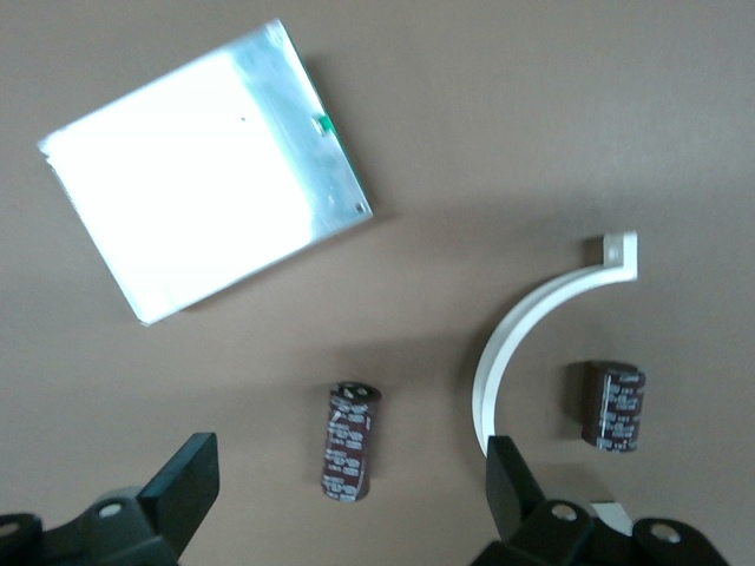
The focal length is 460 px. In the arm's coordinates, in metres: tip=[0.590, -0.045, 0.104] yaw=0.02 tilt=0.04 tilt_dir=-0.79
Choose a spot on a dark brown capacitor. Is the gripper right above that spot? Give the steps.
Dark brown capacitor: pixel (615, 388)
Spot straight below the gripper: (359, 369)
Gap right in the picture: about 0.144 m
Gap up in the picture: about -0.007 m
Picture right, in the arm's axes = (cos(yaw), sin(yaw)) = (cos(0.02), sin(0.02)) = (1.000, 0.020)
Picture up, in the arm's axes = (-sin(yaw), cos(yaw)) = (-0.020, 1.000)
Move = gap right * picture right + gap up * picture up = 0.144 * (1.000, 0.020) + (-0.007) * (-0.020, 1.000) = (0.144, -0.004) m
Goal = tip + move = (0.590, -0.045) + (0.144, -0.004) = (0.734, -0.049) m
Length of the move = sqrt(0.144^2 + (-0.004)^2) = 0.144 m
Lined up (within 0.02 m)? 0.144 >= 0.02, so no
